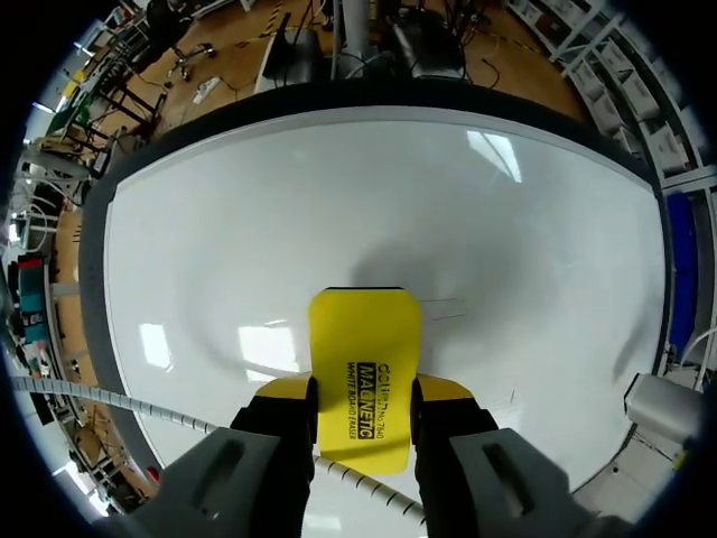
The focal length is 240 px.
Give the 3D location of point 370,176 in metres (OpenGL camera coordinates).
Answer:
(0.004, 0.068, -0.154)

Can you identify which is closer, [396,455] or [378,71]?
[396,455]

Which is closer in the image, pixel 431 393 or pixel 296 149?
pixel 431 393

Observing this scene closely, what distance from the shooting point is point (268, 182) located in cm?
15.6

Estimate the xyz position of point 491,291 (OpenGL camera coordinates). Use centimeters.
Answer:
(9.2, -1.3, -15.4)

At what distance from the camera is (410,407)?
95mm

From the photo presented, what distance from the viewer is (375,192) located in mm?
154

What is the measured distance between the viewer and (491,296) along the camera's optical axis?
0.154m

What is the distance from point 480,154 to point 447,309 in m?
0.123

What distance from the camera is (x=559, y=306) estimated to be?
15.3cm

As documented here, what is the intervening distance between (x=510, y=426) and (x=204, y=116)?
1.411 ft

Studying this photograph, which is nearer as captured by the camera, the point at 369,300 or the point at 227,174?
the point at 369,300

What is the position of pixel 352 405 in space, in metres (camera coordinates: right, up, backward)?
(-0.005, -0.060, -0.096)

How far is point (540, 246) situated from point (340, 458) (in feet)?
0.675

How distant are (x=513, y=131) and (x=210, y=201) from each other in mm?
268

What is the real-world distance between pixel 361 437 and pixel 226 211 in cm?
17.7

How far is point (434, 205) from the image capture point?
0.154m

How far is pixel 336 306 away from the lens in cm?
9.8

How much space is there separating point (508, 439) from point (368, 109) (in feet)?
0.695

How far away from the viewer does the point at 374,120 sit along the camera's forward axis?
0.153 meters

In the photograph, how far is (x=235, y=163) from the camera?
15.6cm
